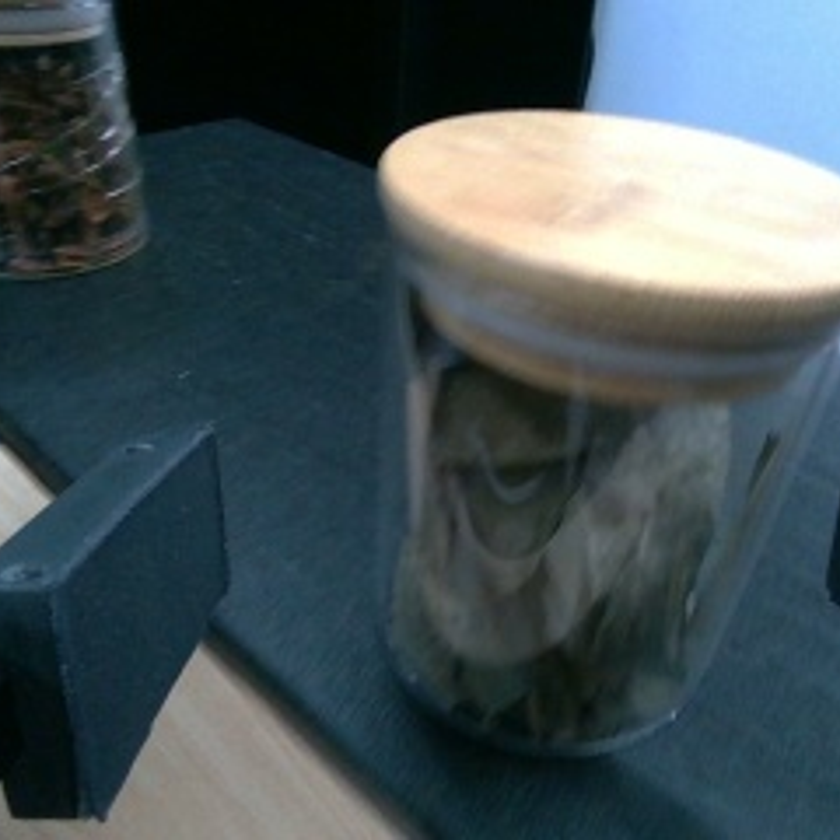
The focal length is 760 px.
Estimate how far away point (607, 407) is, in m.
0.089
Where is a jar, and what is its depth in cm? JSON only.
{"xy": [645, 264], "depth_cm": 7.9}
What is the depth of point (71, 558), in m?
0.066
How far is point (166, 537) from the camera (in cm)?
8.2
